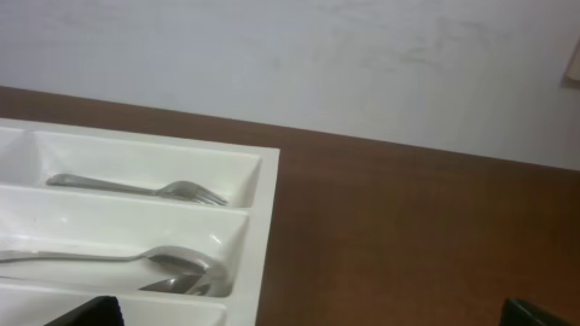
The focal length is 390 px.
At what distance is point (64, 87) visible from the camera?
645 millimetres

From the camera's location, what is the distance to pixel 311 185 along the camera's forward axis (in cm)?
48.4

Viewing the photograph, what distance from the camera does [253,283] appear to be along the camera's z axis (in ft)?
0.862

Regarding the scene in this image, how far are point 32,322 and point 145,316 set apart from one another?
2.81 inches

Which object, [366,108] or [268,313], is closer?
[268,313]

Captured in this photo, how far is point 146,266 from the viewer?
327 mm

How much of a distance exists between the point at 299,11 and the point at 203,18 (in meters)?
0.138

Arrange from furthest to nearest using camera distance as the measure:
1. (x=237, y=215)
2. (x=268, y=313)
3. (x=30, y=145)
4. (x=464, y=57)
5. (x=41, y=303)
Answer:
1. (x=464, y=57)
2. (x=30, y=145)
3. (x=237, y=215)
4. (x=268, y=313)
5. (x=41, y=303)

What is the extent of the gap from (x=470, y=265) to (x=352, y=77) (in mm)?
321

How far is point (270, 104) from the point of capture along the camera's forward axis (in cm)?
62.2

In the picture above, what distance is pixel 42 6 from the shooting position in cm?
58.8

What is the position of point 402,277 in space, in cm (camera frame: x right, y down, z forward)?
(10.5, 10.6, 35.6)

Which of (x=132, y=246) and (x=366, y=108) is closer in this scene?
(x=132, y=246)

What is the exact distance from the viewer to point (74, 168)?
43.3 cm

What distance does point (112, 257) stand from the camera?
332mm

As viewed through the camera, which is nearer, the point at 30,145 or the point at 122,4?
the point at 30,145

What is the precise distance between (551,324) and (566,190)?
598 mm

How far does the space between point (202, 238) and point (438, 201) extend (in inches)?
11.79

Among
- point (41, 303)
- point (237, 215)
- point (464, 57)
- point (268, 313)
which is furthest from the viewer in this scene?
point (464, 57)

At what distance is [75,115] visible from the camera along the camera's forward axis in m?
0.583

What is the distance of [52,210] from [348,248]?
0.267 meters

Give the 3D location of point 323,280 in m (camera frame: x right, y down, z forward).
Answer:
(0.029, 0.104, 0.341)

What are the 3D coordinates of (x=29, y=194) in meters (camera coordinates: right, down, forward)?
(-0.218, 0.027, 0.334)
